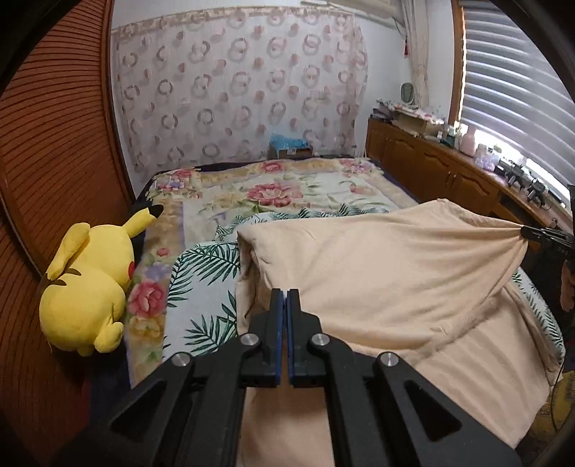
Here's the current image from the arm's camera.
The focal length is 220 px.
**Question:** How far is the floral blanket @ 280,187 from me, looking through this camera? Reply in plain English.
**Answer:** Somewhere near 110 centimetres.

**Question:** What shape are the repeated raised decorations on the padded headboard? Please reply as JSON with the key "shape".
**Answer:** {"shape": "ring"}

**Question:** Camera distance of the point at 194,380? Reply in plain English.
**Answer:** It's 6 centimetres away.

**Question:** is the blue box @ 289,146 further away than 300 centimetres from cam
Reply YES or NO.
**Answer:** NO.

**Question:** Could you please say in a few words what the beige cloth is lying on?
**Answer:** On the bed.

**Question:** Are the camera and the wooden cabinet @ 449,169 separated by more than 200 centimetres? Reply YES or NO.
**Answer:** NO.

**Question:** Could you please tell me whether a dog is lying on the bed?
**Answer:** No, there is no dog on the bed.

